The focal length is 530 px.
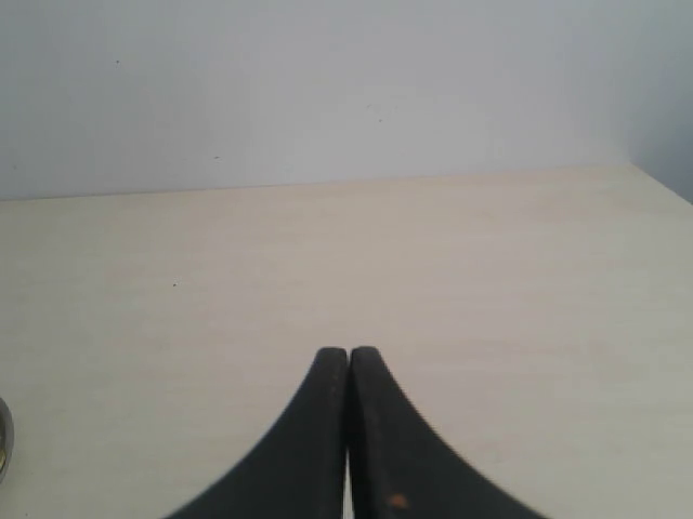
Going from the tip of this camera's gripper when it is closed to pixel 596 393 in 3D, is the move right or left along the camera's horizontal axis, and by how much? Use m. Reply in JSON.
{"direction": "right", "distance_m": 0.169}

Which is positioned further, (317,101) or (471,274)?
(317,101)

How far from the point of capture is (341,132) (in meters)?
0.654

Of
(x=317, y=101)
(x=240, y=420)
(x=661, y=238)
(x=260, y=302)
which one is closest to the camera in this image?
(x=240, y=420)

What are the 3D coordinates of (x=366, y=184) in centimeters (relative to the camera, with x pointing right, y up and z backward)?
(2.7, 7.0, -68.0)

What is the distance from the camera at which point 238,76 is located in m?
0.607

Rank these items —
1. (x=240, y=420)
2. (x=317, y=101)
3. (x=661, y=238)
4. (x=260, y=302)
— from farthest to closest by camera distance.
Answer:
(x=317, y=101) → (x=661, y=238) → (x=260, y=302) → (x=240, y=420)

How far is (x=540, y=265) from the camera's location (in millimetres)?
505

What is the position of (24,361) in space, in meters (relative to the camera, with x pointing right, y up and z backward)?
(-0.246, -0.094, -0.414)

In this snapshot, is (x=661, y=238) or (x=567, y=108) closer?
(x=661, y=238)

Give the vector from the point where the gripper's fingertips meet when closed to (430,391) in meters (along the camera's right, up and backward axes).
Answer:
(0.058, -0.072, -0.251)

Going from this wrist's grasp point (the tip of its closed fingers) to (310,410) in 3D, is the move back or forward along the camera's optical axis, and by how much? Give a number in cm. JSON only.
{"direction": "back", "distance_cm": 3.3}

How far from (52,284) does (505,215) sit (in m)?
0.466

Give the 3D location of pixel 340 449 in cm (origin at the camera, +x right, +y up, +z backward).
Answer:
(-0.1, -3.2, -8.2)

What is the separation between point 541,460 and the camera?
0.321m

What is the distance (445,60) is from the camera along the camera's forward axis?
0.611 m

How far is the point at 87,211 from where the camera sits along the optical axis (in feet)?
2.086

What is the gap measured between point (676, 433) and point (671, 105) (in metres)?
0.480

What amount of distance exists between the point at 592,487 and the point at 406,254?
0.884ft

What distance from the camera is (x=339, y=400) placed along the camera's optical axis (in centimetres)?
9.1

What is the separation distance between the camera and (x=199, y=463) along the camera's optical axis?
32.8 centimetres

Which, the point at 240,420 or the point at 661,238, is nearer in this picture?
the point at 240,420

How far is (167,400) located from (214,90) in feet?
1.223

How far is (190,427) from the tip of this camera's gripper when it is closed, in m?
0.270

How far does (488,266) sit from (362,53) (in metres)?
0.279

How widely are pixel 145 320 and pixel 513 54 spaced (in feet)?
1.587

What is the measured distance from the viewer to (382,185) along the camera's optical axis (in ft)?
2.216
